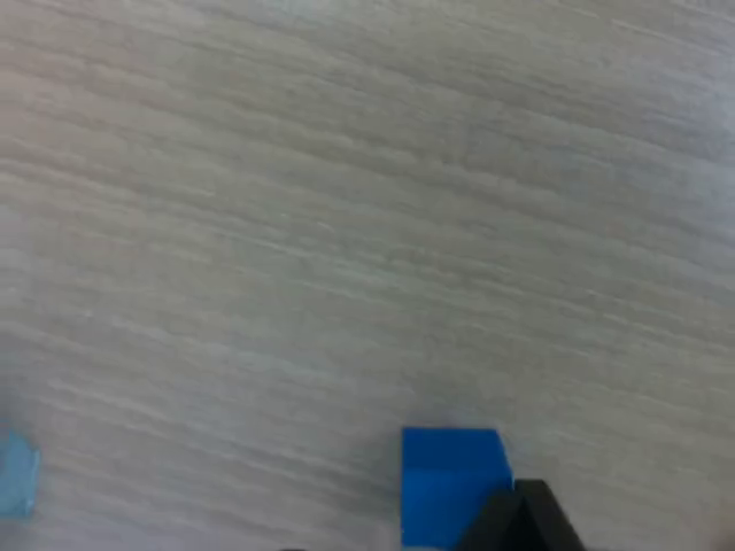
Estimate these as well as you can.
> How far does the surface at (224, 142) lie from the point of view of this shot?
17.0 cm.
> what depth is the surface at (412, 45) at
16.4 cm.
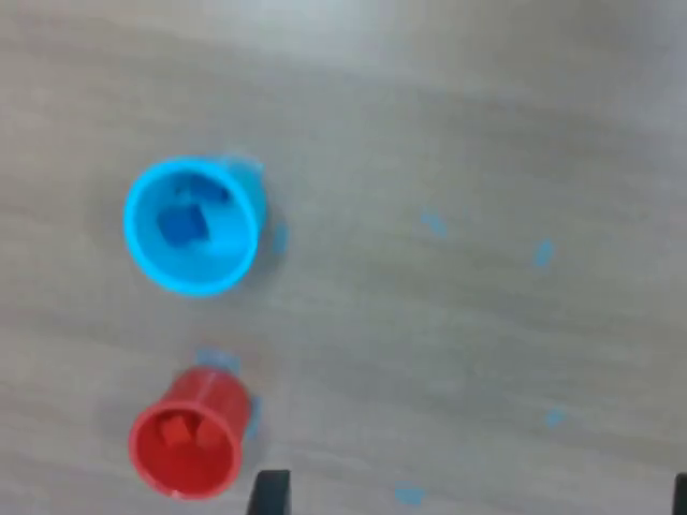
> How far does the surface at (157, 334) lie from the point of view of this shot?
59.5 cm.
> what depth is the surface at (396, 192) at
52.8 cm.
